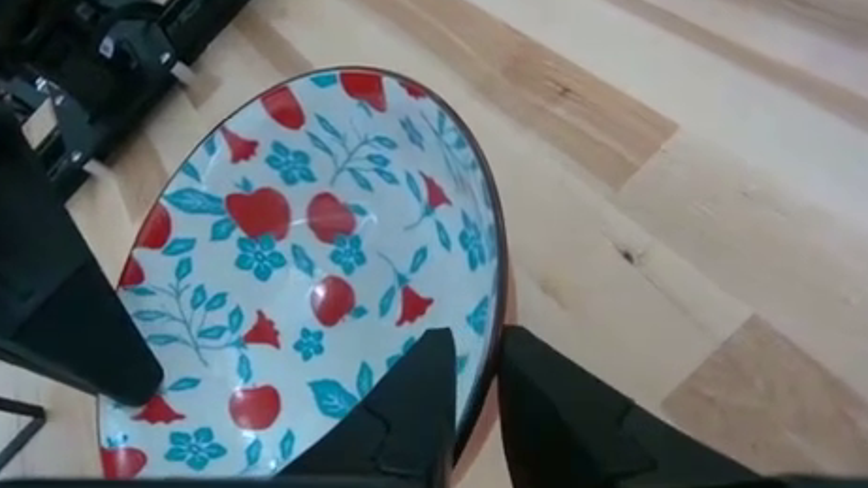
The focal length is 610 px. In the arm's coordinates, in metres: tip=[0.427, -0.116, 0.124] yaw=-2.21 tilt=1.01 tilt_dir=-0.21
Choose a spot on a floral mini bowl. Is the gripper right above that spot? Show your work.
Floral mini bowl: pixel (317, 249)
Where the gripper would land: (674, 472)
Gap right in the picture ~ -0.055 m
Gap up in the picture ~ 0.047 m
Picture right, in the arm's axes = (cos(yaw), sin(yaw)) = (cos(-2.21), sin(-2.21)) = (-0.597, -0.803)
Picture up, in the arm's axes = (-sin(yaw), cos(yaw)) = (0.803, -0.597)
Move = gap right * picture right + gap up * picture up = -0.055 * (-0.597, -0.803) + 0.047 * (0.803, -0.597) = (0.071, 0.016) m
Goal = tip + move = (0.427, -0.116) + (0.071, 0.016) = (0.498, -0.100) m
Length of the move = sqrt(0.071**2 + 0.016**2) = 0.073 m
Lined up (within 0.02 m)? 0.073 >= 0.02, so no
